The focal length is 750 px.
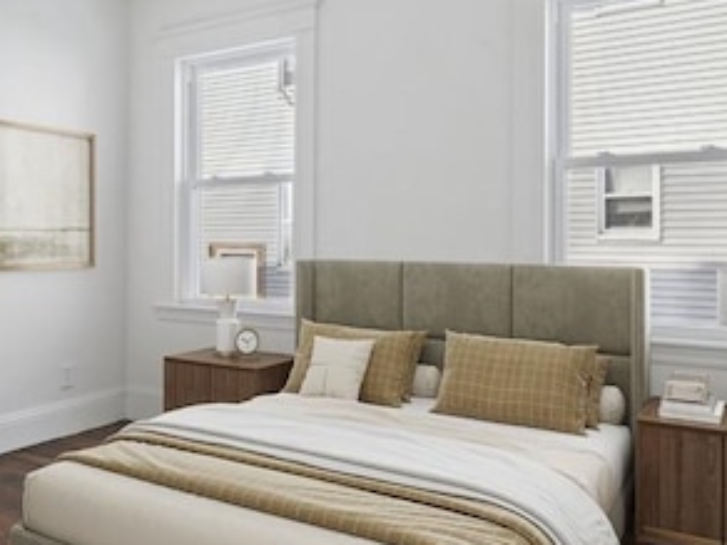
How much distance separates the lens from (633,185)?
11.6ft

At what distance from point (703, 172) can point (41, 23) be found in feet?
12.0

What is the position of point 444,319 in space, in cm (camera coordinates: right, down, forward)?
(38, 22, 370)

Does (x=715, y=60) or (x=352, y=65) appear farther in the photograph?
(x=352, y=65)

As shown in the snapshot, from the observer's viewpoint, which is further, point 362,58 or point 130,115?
point 130,115

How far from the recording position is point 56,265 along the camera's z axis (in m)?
4.41

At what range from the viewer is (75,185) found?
4542mm

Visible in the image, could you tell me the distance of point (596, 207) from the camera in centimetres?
363

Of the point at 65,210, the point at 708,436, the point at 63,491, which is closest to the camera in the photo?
the point at 63,491

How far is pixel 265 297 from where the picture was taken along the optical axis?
4.61 metres

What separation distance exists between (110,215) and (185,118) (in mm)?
815

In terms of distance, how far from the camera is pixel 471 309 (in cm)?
364

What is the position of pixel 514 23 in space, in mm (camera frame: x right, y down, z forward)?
(715, -1214, 3663)

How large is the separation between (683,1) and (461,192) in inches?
50.8

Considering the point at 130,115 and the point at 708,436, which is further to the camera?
the point at 130,115

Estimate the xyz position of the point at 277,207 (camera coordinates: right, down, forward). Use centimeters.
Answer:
(-54, -40, 454)

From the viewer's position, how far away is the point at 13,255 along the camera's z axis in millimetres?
4125

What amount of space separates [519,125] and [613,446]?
5.10 feet

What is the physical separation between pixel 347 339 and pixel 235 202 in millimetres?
1497

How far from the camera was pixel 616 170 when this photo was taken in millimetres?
3582

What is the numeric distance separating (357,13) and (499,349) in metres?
2.03

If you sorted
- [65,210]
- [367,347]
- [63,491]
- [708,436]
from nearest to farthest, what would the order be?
1. [63,491]
2. [708,436]
3. [367,347]
4. [65,210]

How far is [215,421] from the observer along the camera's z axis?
9.20 ft
